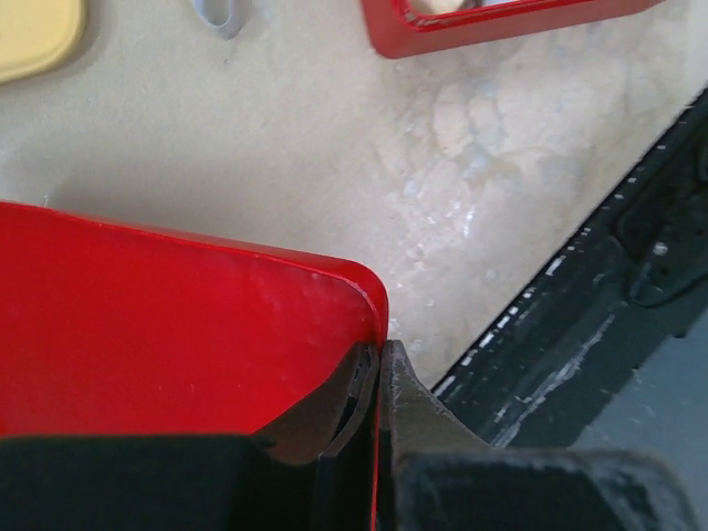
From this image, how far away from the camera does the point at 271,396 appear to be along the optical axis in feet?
0.545

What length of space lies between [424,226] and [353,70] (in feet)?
0.328

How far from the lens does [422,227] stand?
0.296 meters

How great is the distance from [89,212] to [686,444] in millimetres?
448

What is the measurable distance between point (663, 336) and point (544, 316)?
0.333 feet

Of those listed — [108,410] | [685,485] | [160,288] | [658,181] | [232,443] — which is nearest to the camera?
[232,443]

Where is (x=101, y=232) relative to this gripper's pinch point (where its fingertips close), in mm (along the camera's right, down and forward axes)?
(-92, -37, 18)

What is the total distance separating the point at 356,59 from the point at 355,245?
0.351 feet

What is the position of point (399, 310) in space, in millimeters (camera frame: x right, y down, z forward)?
(30, 28, 302)

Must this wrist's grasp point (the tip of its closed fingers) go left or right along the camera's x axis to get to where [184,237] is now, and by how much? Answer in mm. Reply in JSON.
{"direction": "left", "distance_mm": 62}

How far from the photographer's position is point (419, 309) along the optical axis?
0.304 m

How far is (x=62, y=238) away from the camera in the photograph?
0.567 ft

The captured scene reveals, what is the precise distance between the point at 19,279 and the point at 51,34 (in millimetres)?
134

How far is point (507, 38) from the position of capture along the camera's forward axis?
0.286 meters

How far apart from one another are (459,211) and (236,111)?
0.144 meters

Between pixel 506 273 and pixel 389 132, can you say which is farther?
pixel 506 273

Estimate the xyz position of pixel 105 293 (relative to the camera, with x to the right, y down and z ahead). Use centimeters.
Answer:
(-8.6, 1.0, 17.4)

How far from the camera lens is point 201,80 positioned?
262mm

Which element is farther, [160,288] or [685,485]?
[685,485]

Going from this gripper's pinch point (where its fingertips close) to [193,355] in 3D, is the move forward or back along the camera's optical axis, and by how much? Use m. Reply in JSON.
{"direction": "forward", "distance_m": 0.023}

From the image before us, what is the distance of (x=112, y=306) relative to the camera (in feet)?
0.576

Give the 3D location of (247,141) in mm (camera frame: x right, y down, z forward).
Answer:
(-58, -69, 271)

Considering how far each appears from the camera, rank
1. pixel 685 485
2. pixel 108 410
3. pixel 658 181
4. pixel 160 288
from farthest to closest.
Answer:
pixel 685 485 > pixel 658 181 > pixel 108 410 > pixel 160 288

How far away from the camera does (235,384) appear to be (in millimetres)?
169

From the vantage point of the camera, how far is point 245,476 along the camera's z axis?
0.034 metres

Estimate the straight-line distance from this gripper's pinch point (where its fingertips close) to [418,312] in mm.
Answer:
160
